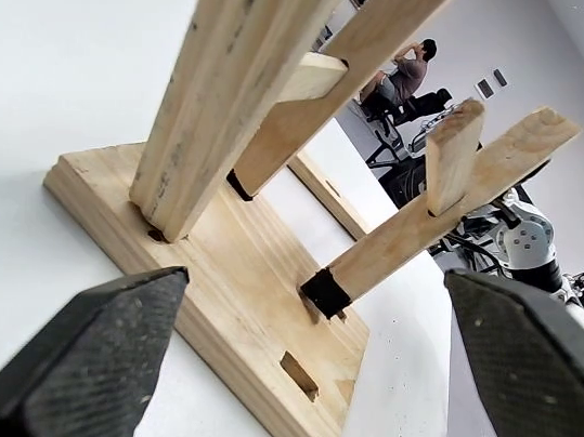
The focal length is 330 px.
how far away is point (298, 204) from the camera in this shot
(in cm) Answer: 41.7
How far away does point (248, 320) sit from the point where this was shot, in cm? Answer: 20.4
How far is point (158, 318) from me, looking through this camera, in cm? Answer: 8.2
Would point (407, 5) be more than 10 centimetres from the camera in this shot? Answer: yes
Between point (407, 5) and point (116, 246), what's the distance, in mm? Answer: 235
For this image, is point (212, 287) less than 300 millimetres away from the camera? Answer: yes
